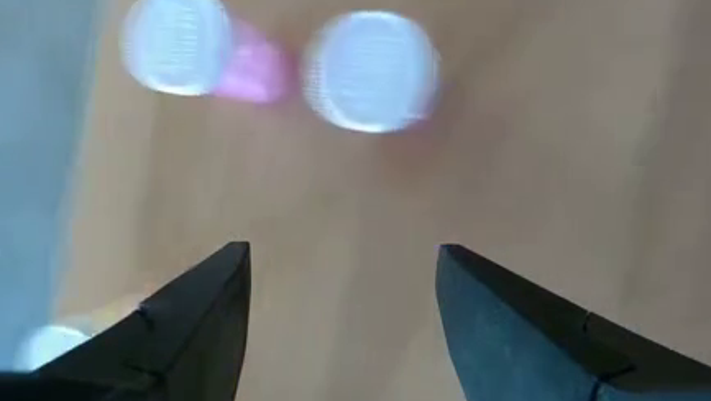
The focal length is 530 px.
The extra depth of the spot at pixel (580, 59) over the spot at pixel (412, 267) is 11 cm.
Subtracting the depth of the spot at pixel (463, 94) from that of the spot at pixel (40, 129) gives 115 cm.
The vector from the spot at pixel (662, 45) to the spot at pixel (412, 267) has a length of 21 cm.
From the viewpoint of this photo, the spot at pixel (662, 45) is 29 cm away.
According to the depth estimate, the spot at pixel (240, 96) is 17 cm from the camera.
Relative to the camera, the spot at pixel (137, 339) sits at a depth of 6 cm.
